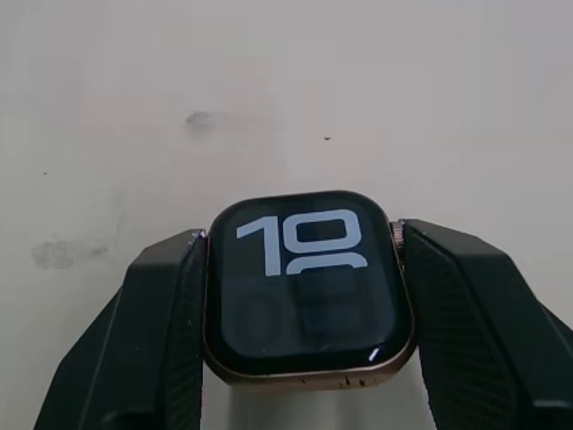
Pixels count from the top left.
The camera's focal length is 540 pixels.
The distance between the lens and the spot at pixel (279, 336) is 8.5 cm.
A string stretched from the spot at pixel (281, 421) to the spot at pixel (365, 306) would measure 3.7 cm.
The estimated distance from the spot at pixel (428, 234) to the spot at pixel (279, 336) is 2.9 cm.
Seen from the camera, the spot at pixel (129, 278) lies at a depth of 7.4 cm.
